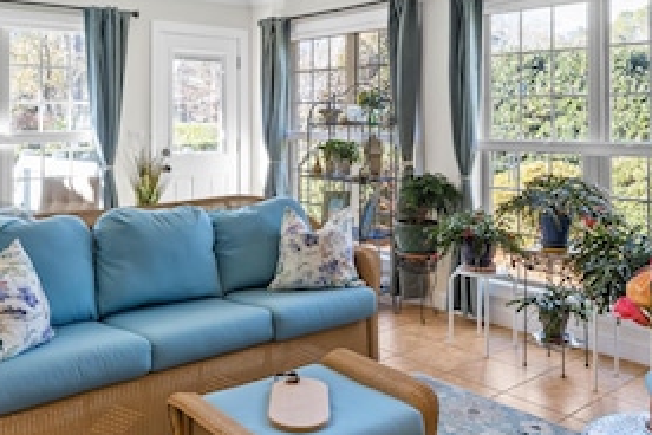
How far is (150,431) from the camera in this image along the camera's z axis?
312 centimetres

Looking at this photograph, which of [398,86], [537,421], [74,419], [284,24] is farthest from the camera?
[284,24]

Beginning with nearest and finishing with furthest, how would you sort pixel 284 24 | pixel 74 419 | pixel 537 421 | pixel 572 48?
pixel 74 419, pixel 537 421, pixel 572 48, pixel 284 24

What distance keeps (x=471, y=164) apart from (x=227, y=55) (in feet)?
9.20

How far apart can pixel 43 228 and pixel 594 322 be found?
3.02 m

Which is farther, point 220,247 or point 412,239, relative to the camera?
point 412,239

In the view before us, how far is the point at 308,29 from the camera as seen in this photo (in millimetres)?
6034

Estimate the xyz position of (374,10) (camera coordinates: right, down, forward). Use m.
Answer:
(0.38, -1.66, 5.43)

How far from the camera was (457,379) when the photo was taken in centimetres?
396

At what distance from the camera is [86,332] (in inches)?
120

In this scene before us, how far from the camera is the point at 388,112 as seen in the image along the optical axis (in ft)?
17.6

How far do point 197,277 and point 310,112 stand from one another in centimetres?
292

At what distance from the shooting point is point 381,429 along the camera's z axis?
243cm

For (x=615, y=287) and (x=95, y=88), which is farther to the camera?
(x=95, y=88)

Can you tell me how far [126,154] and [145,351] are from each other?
333 cm

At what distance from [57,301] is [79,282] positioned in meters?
0.13

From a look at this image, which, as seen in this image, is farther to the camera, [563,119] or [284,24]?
[284,24]

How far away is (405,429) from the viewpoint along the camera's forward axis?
98.0 inches

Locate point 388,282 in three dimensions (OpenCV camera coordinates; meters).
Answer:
(0.47, 0.46, 5.50)

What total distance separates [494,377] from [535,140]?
5.09ft

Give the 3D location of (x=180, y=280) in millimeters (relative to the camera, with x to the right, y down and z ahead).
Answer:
(-715, 286, 3543)

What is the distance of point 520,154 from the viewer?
471 centimetres

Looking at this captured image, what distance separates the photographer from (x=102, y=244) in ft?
11.1
